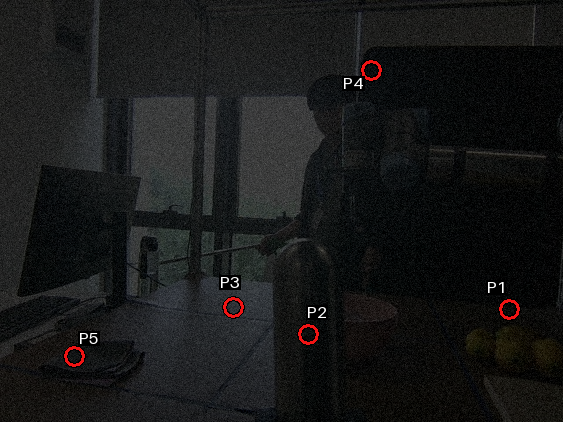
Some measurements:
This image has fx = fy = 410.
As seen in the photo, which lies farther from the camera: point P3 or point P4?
point P4

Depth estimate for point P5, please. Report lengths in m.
0.712 m

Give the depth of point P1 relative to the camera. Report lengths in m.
1.216 m

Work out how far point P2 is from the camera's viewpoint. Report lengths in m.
0.123 m

